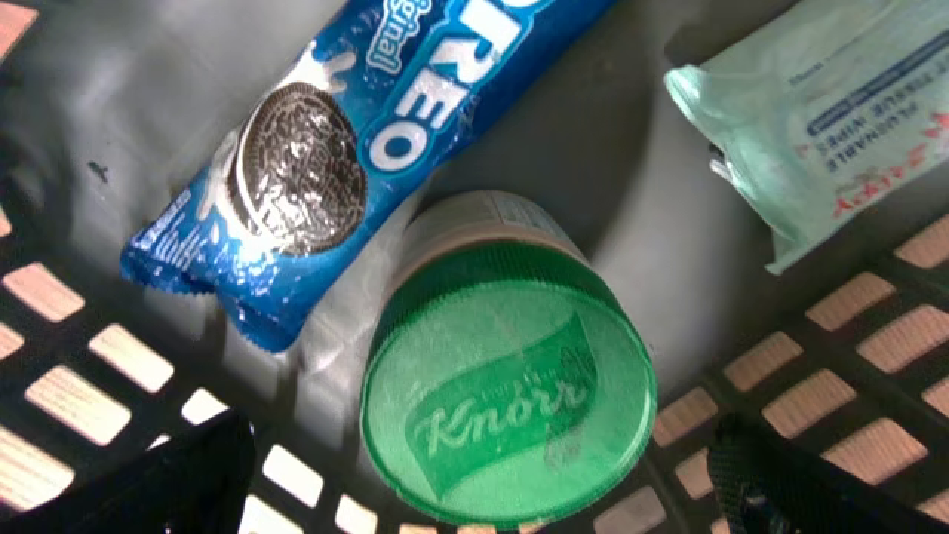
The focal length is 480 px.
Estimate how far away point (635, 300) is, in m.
0.19
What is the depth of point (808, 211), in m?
0.15
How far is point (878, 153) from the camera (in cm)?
14.9
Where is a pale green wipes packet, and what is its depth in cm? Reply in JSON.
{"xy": [819, 101], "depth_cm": 14.4}
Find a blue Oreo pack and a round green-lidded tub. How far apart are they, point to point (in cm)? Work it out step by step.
Blue Oreo pack: at (412, 71), depth ≈ 13.5 cm
Round green-lidded tub: at (509, 390), depth ≈ 10.3 cm
Offset across the image ≈ 8.5 cm
Depth offset = 13.5 − 10.3 = 3.2 cm
Total distance = √(offset across the image² + depth offset²) = √(8.5² + 3.2²) = 9.1 cm
